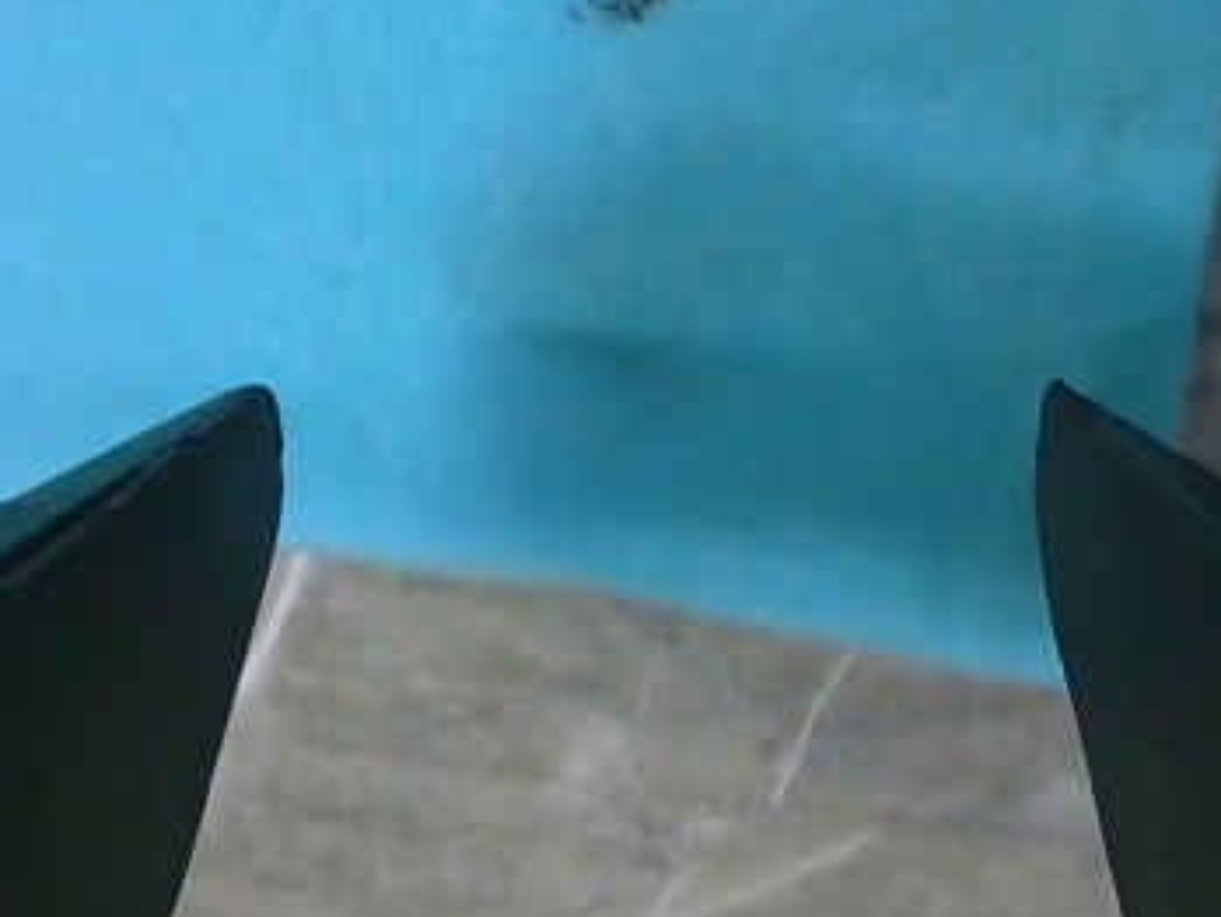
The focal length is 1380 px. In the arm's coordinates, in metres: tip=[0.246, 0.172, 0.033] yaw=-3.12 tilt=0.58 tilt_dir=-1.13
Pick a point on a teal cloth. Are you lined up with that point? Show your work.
Teal cloth: at (638, 43)
Spot straight below the gripper: (711, 335)
Gap right in the image ≈ -0.008 m
Gap up in the image ≈ 0.036 m
Image right, in the arm's axes = (cos(yaw), sin(yaw)) = (cos(-3.12), sin(-3.12)) = (-1.000, -0.022)
Image up, in the arm's axes = (-sin(yaw), cos(yaw)) = (0.022, -1.000)
Move = gap right × image right + gap up × image up = -0.008 × (-1.000, -0.022) + 0.036 × (0.022, -1.000) = (0.009, -0.036) m
Target = tip + move = (0.246, 0.172) + (0.009, -0.036) = (0.255, 0.136) m
Distance to move = √(0.009² + (-0.036)²) = 0.037 m
Lined up (within 0.02 m)? 0.037 ≥ 0.02, so no
